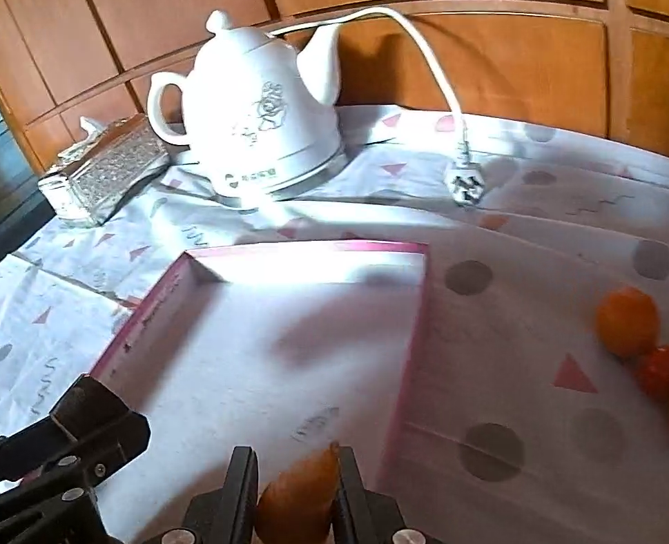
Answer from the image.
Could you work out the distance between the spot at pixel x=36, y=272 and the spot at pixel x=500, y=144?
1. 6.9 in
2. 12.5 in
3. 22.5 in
3
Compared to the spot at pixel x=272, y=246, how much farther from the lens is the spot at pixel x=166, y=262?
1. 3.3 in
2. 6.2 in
1
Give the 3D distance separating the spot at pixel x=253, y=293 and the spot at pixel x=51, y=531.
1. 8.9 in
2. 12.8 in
1
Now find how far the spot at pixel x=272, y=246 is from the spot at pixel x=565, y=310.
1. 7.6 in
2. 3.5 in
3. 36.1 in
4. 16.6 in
1
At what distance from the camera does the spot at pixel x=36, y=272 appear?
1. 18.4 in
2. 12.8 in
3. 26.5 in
1
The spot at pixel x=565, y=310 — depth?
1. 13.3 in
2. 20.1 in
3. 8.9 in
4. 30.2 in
3
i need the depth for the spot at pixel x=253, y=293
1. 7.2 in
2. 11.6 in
2
